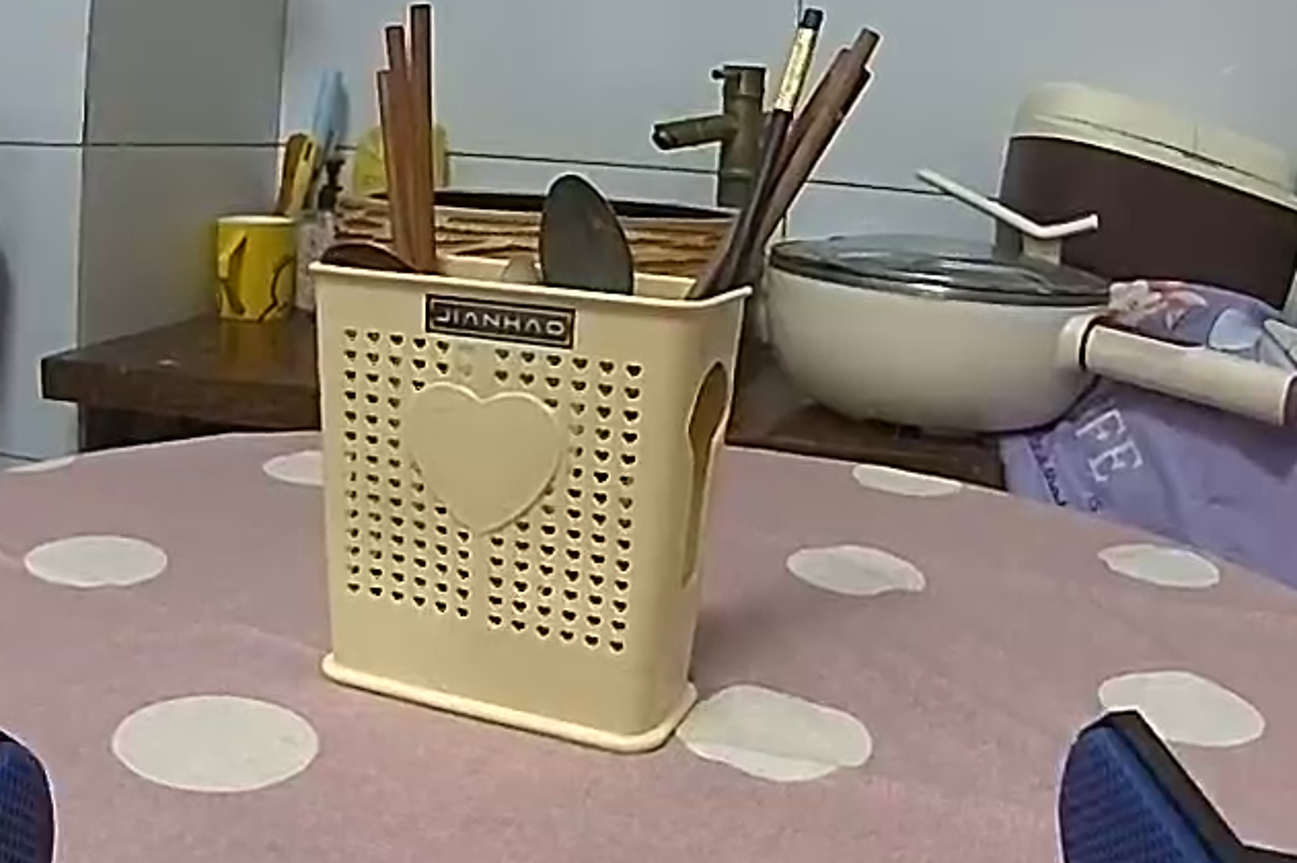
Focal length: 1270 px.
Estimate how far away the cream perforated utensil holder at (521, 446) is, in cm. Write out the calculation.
Real size ≈ 13.5 cm
Edge pixels: (324, 472), (703, 522)
Size in pixels = √((703 − 324)² + (522 − 472)²) = 382 px
Depth = focal length × real size ÷ size in pixels = 1270 × 13.5 ÷ 382 = 44.9 cm
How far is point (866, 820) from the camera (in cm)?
37.1
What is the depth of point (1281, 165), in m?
1.054
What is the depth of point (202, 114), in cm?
126.7
